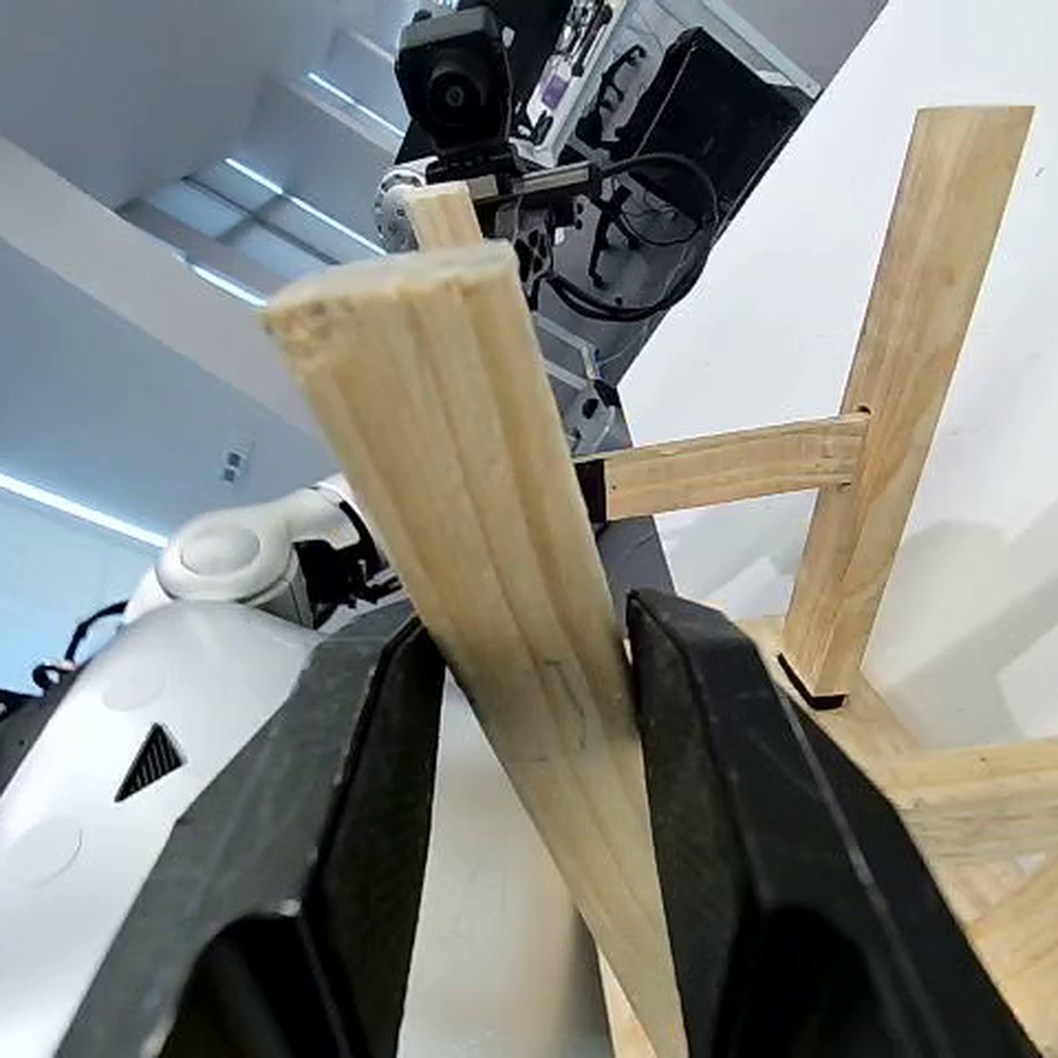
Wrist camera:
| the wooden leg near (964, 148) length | 20.8 centimetres |
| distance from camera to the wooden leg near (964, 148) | 18.5 centimetres |
